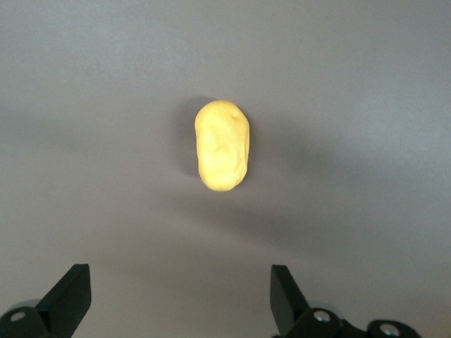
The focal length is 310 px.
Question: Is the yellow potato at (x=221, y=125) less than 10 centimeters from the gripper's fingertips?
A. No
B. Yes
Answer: A. No

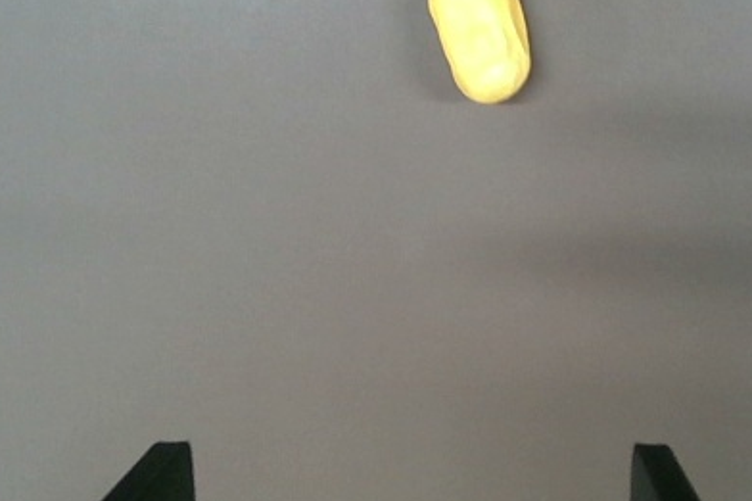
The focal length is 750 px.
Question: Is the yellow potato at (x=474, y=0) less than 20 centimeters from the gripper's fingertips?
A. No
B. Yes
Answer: A. No

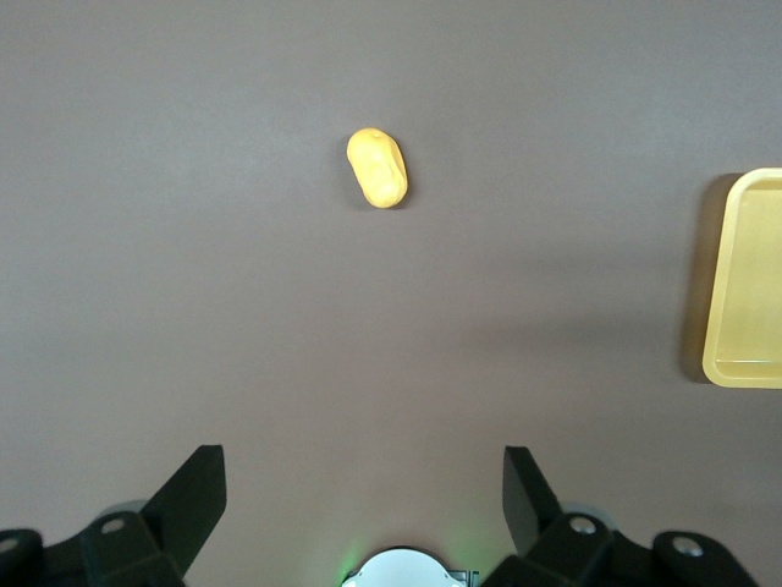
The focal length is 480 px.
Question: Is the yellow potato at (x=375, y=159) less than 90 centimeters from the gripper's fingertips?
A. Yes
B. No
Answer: A. Yes

